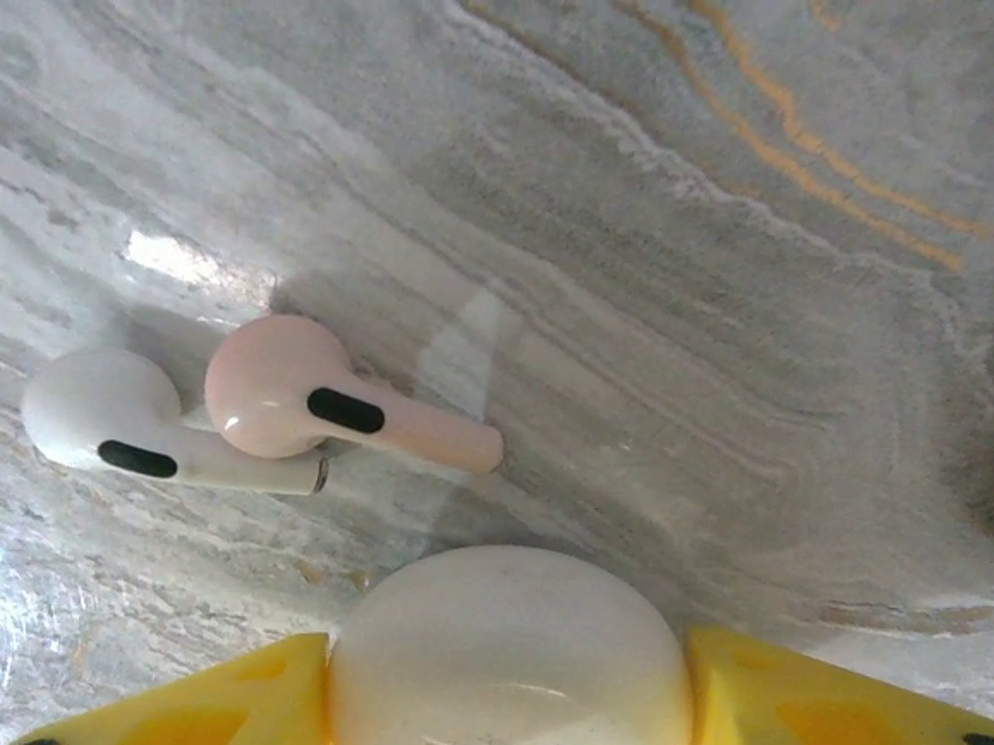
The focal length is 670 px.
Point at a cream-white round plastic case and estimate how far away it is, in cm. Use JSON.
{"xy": [512, 687], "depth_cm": 7.6}
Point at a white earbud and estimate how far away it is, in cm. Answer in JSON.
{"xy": [100, 411], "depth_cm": 7.1}
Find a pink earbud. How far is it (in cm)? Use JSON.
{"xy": [284, 390], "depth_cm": 6.6}
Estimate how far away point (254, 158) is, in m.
0.067
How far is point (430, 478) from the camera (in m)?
0.086
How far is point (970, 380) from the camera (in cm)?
7.4
